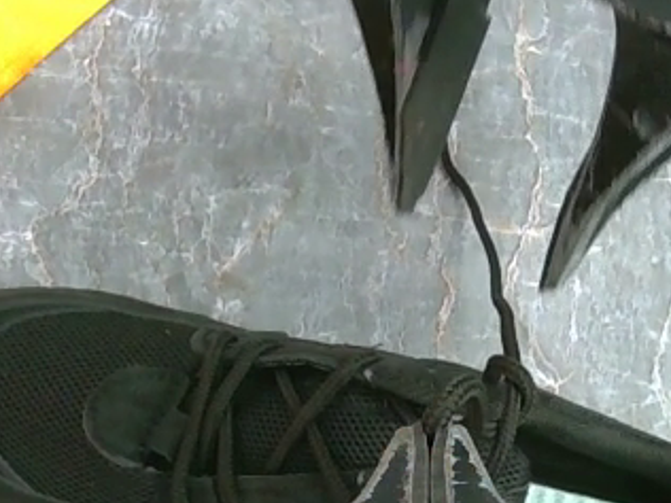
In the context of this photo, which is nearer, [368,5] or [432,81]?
[368,5]

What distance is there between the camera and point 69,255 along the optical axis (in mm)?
329

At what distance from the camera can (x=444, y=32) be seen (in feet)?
0.751

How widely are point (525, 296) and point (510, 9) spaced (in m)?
0.157

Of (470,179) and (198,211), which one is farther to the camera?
(470,179)

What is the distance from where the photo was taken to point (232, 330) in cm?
24.2

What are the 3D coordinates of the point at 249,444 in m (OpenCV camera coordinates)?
(-0.022, 0.050, 0.217)

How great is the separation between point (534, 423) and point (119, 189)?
204mm

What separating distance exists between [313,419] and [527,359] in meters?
0.145

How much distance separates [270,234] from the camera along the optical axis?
0.342 metres

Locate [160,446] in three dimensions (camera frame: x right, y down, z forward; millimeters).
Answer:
(-46, 52, 222)

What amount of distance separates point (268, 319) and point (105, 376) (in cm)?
9.9

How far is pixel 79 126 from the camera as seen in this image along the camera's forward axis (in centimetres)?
35.7

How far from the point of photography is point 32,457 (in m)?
0.232

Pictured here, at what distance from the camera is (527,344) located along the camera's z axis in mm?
330

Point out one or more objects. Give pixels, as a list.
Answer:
- lace (485, 245)

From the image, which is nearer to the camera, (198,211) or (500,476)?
(500,476)

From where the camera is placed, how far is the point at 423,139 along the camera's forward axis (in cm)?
24.8
